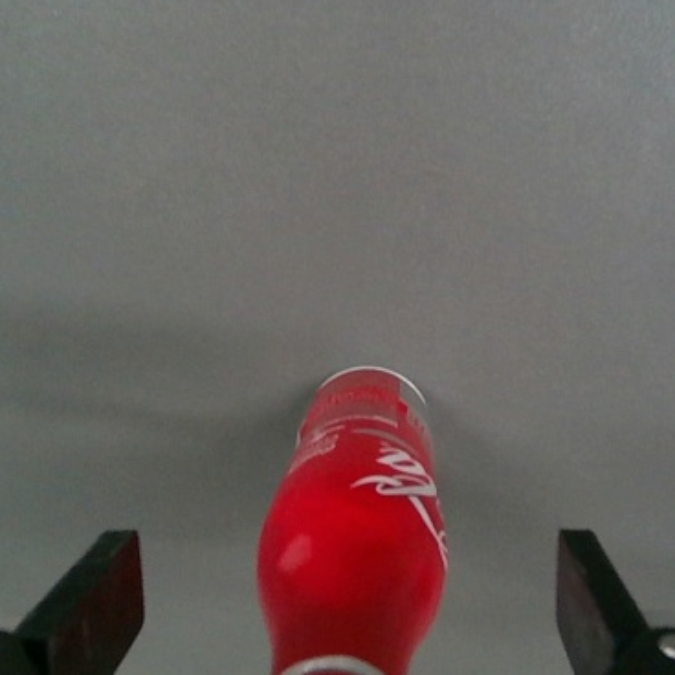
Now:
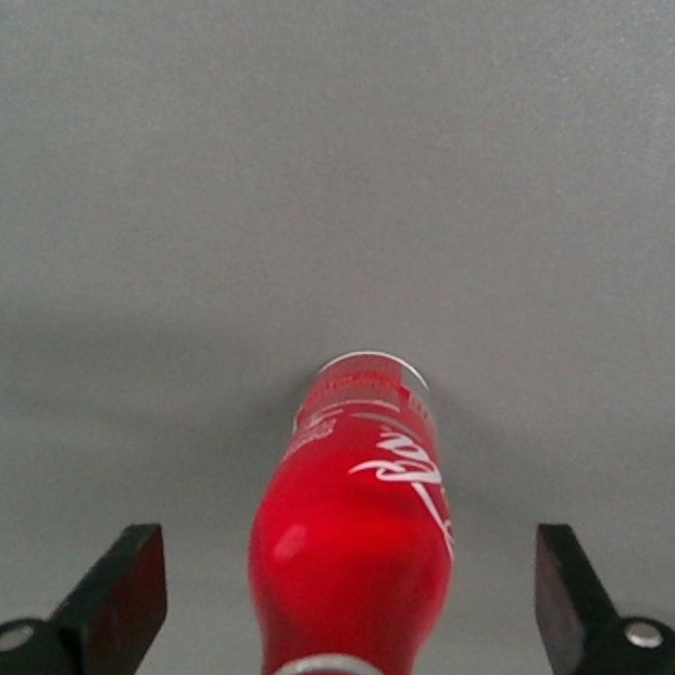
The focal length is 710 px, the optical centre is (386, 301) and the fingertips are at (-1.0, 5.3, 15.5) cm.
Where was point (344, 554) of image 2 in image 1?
[346, 563]
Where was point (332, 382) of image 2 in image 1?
[334, 397]
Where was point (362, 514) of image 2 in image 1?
[362, 526]
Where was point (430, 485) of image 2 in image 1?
[425, 498]
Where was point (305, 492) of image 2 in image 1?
[309, 505]
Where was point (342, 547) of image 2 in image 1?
[344, 557]
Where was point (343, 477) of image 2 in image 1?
[345, 491]
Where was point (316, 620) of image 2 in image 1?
[320, 625]
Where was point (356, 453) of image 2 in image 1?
[357, 468]
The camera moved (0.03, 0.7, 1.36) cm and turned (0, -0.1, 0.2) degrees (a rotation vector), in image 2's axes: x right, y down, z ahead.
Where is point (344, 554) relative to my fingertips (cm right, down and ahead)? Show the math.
Match in image 1: (346, 563)
Lens distortion: small
Corrected for the turn = (346, 563) rotated by (0, 0.1, -0.2) degrees = (348, 563)
Parallax in y = 563 - 554 = 9 px, too small to triangulate
Depth ~ 15.5 cm
Right of the camera = (x - centre x) * depth / focal length = (344 - 386) * 15.5 / 710 = -0.9 cm
Down from the camera = (y - centre y) * depth / focal length = (554 - 301) * 15.5 / 710 = 5.5 cm
From the fingertips = (right, down, depth) - fingertips = (-0.9, 5.5, 15.5) - (-1.0, 5.3, 15.5) = (0.1, 0.2, 0.0) cm
Would the fingertips close on that exact spot? yes
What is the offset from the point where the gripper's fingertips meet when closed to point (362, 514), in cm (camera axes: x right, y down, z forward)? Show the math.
Match in image 1: (362, 526)
Lens distortion: small
Corrected for the turn = (362, 526) rotated by (0, 0.1, -0.2) degrees = (364, 526)
Parallax in y = 526 - 514 = 12 px
Pixels from centre = 526 - 301 = 225 px
Depth = (focal length * move down - pixels from centre * move ahead) / parallax = (710 * 0.7 - 225 * 1.36) / 12 = (497 - 306) / 12 = 191 / 12 = 15.9 cm
Right of the camera = (x - centre x) * depth / focal length = (362 - 386) * 15.9 / 710 = -0.5 cm
Down from the camera = (y - centre y) * depth / focal length = (514 - 301) * 15.9 / 710 = 4.8 cm
From the fingertips = (right, down, depth) - fingertips = (-0.5, 4.8, 15.9) - (-1.0, 5.3, 15.5) = (0.5, -0.5, 0.4) cm
Would the fingertips close on that exact spot? yes
